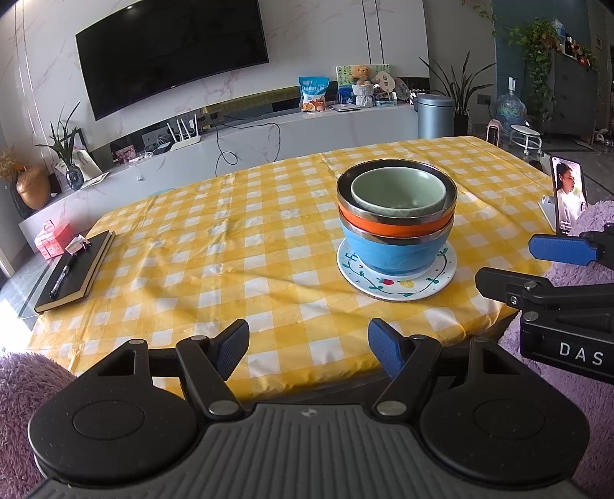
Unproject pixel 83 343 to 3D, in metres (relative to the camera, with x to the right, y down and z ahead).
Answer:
(-0.319, 0.124, 0.300)

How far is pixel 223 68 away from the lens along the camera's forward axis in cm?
139.7

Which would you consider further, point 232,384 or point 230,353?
point 232,384

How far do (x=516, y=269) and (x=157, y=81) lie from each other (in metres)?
1.92

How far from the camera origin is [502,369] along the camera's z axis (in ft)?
0.23

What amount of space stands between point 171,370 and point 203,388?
3.1cm

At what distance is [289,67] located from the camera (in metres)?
1.55

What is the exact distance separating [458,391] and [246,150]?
171.8 centimetres

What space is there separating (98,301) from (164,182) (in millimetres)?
1431

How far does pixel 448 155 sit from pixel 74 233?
7.413 ft

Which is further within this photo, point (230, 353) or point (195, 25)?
point (195, 25)

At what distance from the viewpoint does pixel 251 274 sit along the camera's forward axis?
0.37 meters

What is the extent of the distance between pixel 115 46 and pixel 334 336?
200.4 cm

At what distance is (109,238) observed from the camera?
1.660ft

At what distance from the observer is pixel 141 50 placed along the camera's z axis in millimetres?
1172

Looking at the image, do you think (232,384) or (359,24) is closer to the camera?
(232,384)

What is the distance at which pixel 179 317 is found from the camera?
323mm

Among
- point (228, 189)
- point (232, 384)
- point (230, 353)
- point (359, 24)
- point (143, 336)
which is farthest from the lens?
point (359, 24)

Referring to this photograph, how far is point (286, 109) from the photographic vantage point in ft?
5.78

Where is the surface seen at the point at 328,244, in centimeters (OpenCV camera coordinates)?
(2.9, -1.7, 39.9)

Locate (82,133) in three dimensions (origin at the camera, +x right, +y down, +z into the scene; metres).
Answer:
(-1.604, -0.877, 1.423)

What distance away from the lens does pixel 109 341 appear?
30.2 cm

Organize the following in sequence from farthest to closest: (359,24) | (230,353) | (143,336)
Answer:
(359,24) → (143,336) → (230,353)
